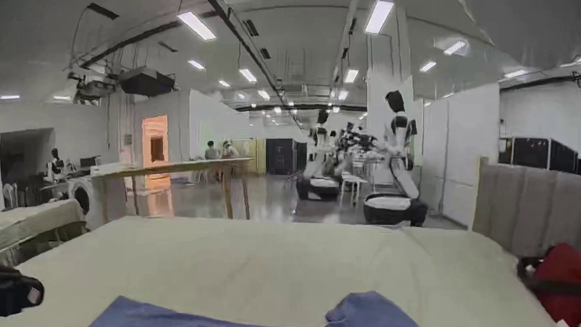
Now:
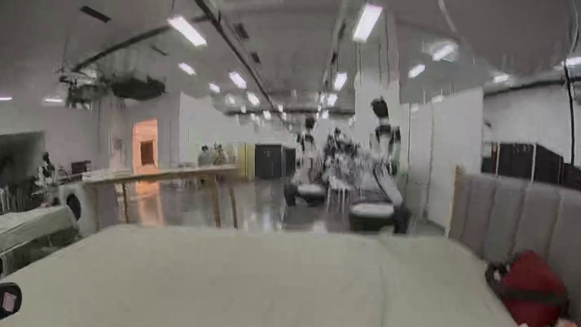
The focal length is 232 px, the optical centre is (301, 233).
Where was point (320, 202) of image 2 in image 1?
[332, 196]
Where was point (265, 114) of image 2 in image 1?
[276, 109]
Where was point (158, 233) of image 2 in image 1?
[169, 225]
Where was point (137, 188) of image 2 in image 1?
[146, 183]
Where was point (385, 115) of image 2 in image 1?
[400, 109]
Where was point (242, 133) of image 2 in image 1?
[252, 128]
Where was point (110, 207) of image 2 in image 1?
[119, 201]
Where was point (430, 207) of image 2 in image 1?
[445, 202]
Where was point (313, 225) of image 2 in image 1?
[326, 219]
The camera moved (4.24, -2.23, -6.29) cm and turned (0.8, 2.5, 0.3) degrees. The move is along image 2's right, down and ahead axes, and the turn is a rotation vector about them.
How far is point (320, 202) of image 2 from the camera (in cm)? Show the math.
Match in image 1: (332, 196)
Lens distortion: small
Corrected for the turn = (332, 196) rotated by (-0.8, -2.5, -0.3) degrees = (322, 199)
Parallax in y = 199 - 202 = -3 px, too small to triangulate
Depth by eye ~ 388.6 cm
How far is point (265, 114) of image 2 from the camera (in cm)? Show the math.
Match in image 1: (276, 109)
Lens distortion: too large to triangulate
Depth by eye ~ 745.4 cm
